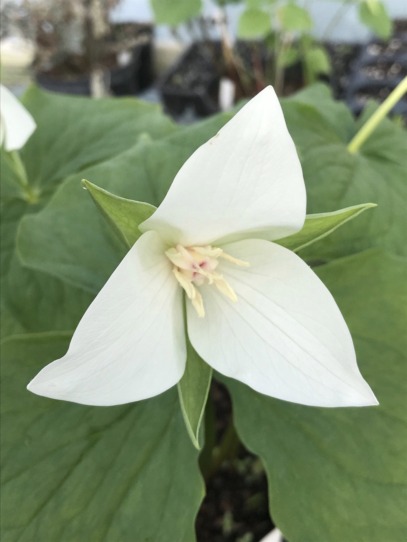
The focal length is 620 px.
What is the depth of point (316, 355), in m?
0.149
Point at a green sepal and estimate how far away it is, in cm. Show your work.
Location: (321, 226)
Endpoints: (282, 245), (374, 203)
Size in pixels = √((374 - 282)² + (245 - 203)²) = 101 px
Actual size ≈ 2.6 cm
Depth = focal length · actual size / size in pixels = 620 · 2.6 / 101 = 16.0 cm
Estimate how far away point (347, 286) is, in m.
0.208
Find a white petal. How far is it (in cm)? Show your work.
Location: (278, 330)
Endpoints: (216, 270), (366, 405)
Size in pixels = √((366 - 216)² + (405 - 270)²) = 202 px
Actual size ≈ 5.1 cm
Depth = focal length · actual size / size in pixels = 620 · 5.1 / 202 = 15.7 cm
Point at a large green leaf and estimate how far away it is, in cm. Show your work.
Location: (86, 221)
Endpoints: (32, 267), (223, 114)
Size in pixels = √((223 - 32)² + (267 - 114)²) = 245 px
Actual size ≈ 7.9 cm
Depth = focal length · actual size / size in pixels = 620 · 7.9 / 245 = 20.0 cm
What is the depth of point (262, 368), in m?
0.154
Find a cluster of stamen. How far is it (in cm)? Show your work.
Location: (200, 271)
Endpoints: (170, 249), (236, 299)
Size in pixels = √((236 - 170)² + (299 - 249)²) = 83 px
Actual size ≈ 2.2 cm
Depth = focal length · actual size / size in pixels = 620 · 2.2 / 83 = 16.4 cm
